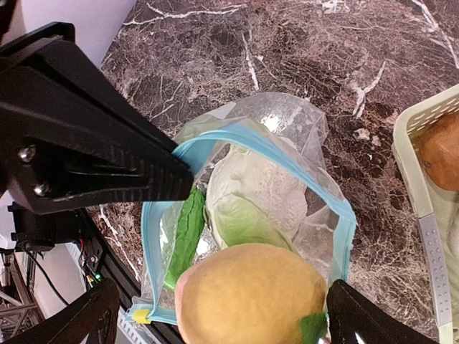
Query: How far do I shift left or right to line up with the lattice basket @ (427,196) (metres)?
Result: right by 0.122 metres
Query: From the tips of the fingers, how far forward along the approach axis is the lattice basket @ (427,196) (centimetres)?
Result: 3.2 centimetres
